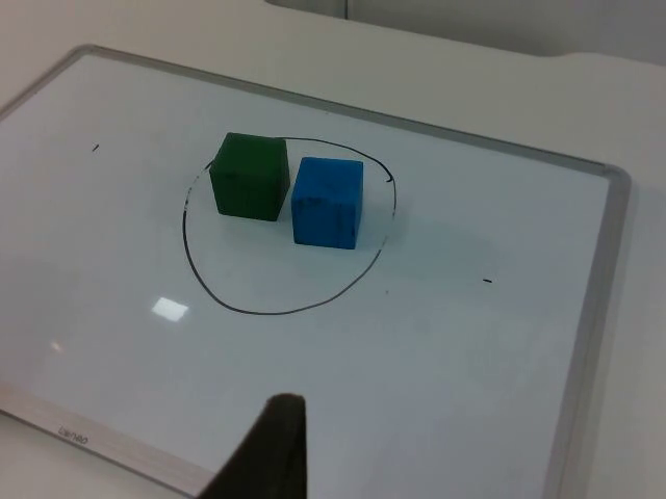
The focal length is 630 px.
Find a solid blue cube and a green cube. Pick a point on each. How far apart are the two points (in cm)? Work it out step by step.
Solid blue cube: at (327, 197), depth ≈ 46.7 cm
Green cube: at (251, 165), depth ≈ 49.5 cm
Difference in the image plane ≈ 6.5 cm
Depth difference = 49.5 - 46.7 = 2.8 cm
Total distance = sqrt(difference in the image plane^2 + depth difference^2) = sqrt(6.5^2 + 2.8^2) = 7.1 cm
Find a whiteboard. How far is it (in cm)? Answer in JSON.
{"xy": [435, 373], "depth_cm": 42.7}
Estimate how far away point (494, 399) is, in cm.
41.4
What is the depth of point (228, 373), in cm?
43.1
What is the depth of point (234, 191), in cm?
50.3
